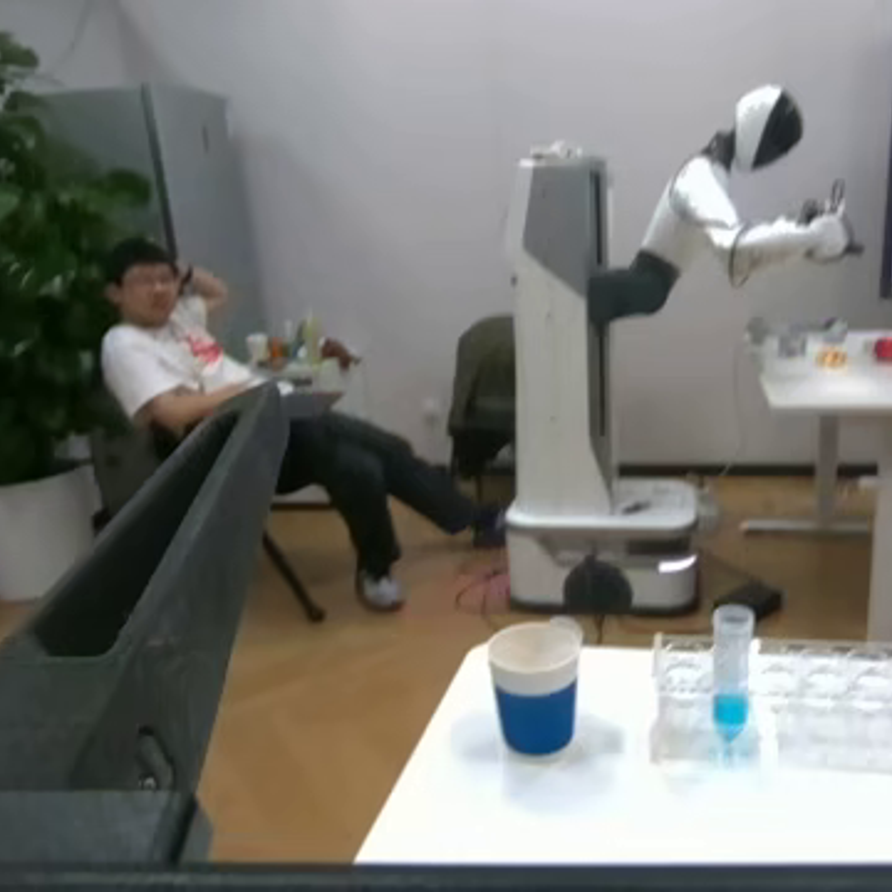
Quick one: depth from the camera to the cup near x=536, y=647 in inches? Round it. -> 26
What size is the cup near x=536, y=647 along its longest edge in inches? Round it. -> 4
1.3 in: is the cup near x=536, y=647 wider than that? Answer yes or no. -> Yes.
